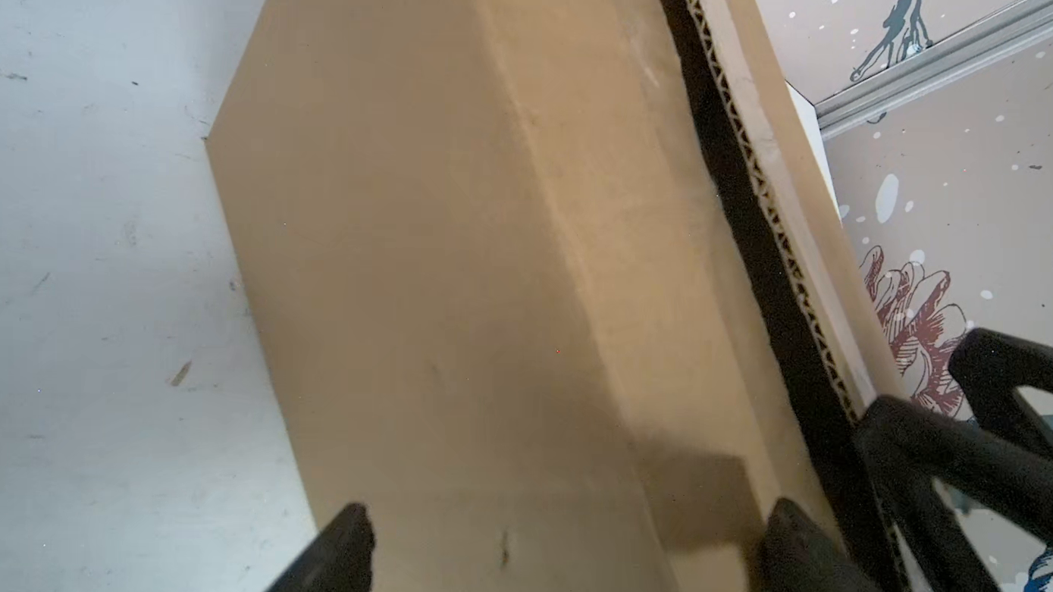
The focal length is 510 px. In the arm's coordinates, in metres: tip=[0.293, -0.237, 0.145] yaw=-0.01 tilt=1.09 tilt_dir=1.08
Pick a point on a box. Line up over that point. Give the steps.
Box: at (528, 372)
Where the gripper would land: (559, 525)
Offset right in the picture ≈ -0.012 m
Offset up in the picture ≈ 0.024 m
Picture right, in the arm's axes = (cos(yaw), sin(yaw)) = (cos(-0.01), sin(-0.01)) = (1.000, -0.010)
Picture up, in the arm's axes = (-sin(yaw), cos(yaw)) = (0.010, 1.000)
Move = offset right × picture right + offset up × picture up = -0.012 × (1.000, -0.010) + 0.024 × (0.010, 1.000) = (-0.012, 0.024) m
Target = tip + move = (0.293, -0.237) + (-0.012, 0.024) = (0.281, -0.213) m
Length of the move = √((-0.012)² + 0.024²) = 0.027 m
Already lined up (within 0.02 m)? 0.027 ≥ 0.02, so no
